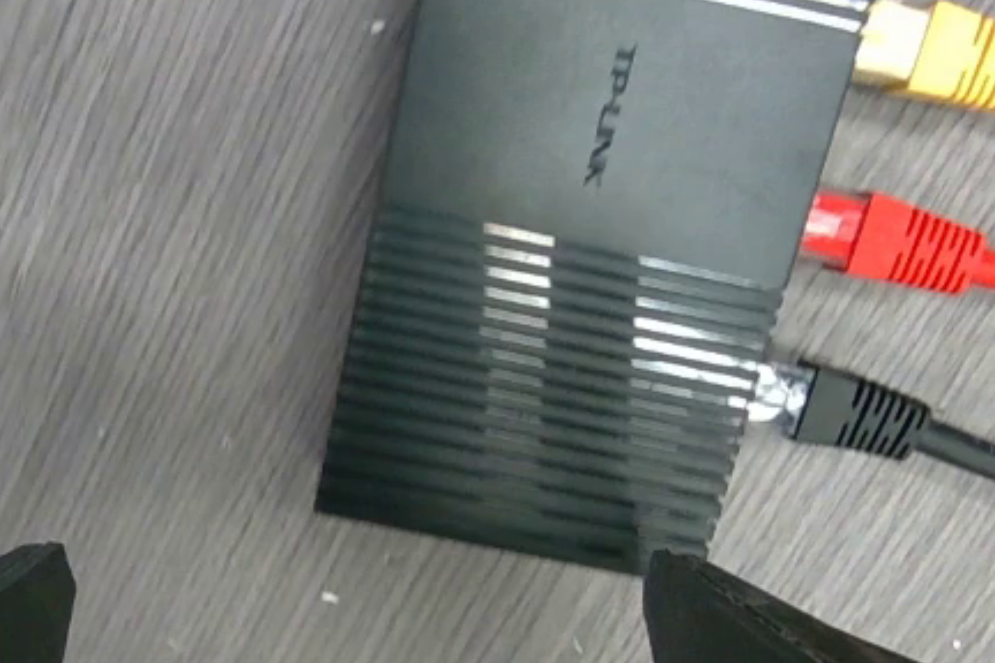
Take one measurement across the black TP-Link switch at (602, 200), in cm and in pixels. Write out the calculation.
Real span ≈ 6.3 cm
Edges: (388, 156), (797, 240)
Span in the image = √((797 − 388)² + (240 − 156)²) = 418 px
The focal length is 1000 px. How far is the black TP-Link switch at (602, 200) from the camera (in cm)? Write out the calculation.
Distance = focal length × real span / span in the image = 1000 × 6.3 / 418 = 15.1 cm
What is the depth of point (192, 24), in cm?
16.8
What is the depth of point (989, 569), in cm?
19.2
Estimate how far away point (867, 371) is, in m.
0.18
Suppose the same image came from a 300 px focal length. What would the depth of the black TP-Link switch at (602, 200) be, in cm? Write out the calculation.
Distance = focal length × real span / span in the image = 300 × 6.3 / 418 = 4.5 cm
